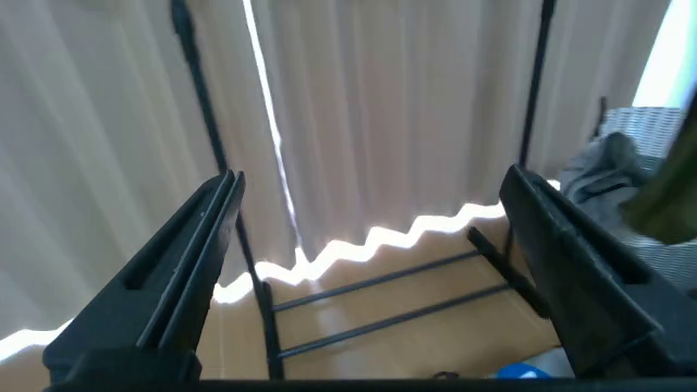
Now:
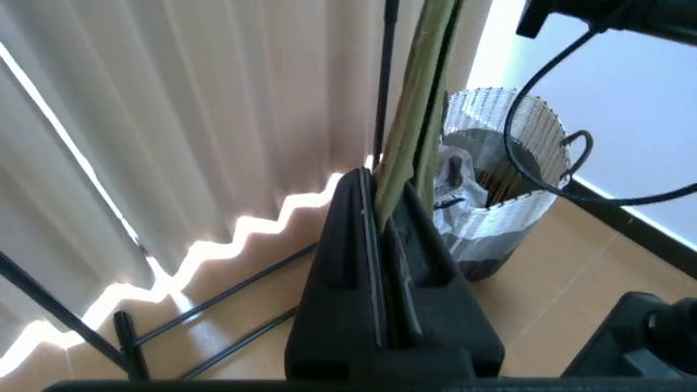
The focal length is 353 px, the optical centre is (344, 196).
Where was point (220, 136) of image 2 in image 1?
[375, 138]
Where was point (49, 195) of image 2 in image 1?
[247, 161]
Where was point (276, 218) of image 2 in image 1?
[406, 231]
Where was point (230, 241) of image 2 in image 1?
[363, 245]
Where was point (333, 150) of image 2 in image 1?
[471, 175]
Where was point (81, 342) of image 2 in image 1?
[231, 301]
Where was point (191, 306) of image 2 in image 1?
[323, 291]
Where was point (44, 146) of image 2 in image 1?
[256, 119]
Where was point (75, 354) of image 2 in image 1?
[225, 308]
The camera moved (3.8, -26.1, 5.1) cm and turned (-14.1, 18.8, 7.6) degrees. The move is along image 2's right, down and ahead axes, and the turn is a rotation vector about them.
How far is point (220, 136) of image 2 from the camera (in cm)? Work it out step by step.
Same point in image 1: (375, 138)
Lens distortion: small
Without the rotation = (375, 138) rotated by (14.1, -18.8, -7.6) degrees = (240, 43)
Parallax in y = 43 − 136 = -93 px
Pixels from centre = 43 − 196 = -153 px
Depth = (focal length × move down − pixels from centre × move ahead) / parallax = (353 × (-26.1) − (-153) × 5.1) / (-93) = (-9213.3 − (-780.3)) / (-93) = -8433 / (-93) = 90.7 cm
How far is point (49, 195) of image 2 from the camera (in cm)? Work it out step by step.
Same point in image 1: (247, 161)
Lens distortion: small
Without the rotation = (247, 161) rotated by (14.1, -18.8, -7.6) degrees = (82, 80)
Parallax in y = 80 − 195 = -115 px
Pixels from centre = 80 − 196 = -116 px
Depth = (focal length × move down − pixels from centre × move ahead) / parallax = (353 × (-26.1) − (-116) × 5.1) / (-115) = (-9213.3 − (-591.6)) / (-115) = -8621.7 / (-115) = 75.0 cm
